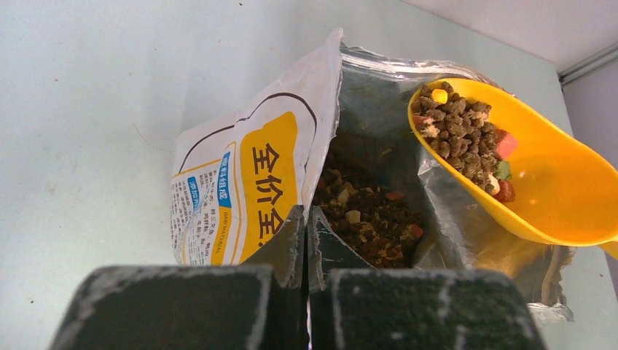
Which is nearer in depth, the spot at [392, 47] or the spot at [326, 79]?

the spot at [326, 79]

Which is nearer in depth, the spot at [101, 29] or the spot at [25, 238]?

the spot at [25, 238]

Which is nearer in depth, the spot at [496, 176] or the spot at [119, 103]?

the spot at [496, 176]

